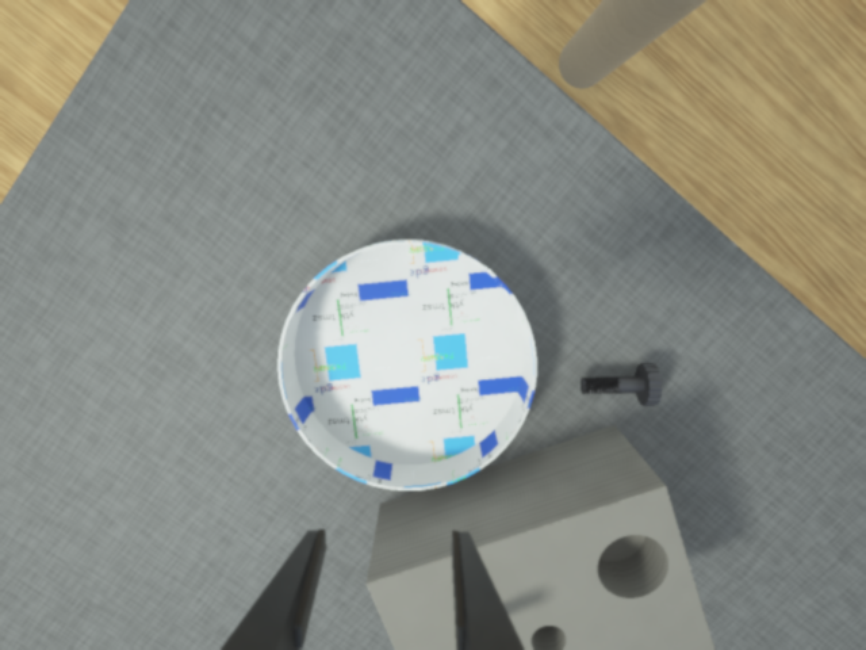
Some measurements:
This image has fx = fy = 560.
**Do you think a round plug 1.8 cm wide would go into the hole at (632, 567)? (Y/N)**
Y

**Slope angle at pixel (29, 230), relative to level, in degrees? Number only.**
0

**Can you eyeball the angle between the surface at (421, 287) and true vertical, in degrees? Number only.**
90

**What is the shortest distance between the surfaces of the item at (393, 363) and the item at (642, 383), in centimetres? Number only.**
3.0

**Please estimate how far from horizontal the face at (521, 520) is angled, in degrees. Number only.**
90

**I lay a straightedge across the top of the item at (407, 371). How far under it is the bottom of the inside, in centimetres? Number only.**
2.7

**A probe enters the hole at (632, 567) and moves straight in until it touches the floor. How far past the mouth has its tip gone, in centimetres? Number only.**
2.9

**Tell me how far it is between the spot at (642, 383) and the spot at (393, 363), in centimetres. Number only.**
13.9

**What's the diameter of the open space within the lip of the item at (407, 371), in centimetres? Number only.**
13.3

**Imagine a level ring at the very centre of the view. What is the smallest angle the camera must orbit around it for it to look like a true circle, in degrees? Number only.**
12

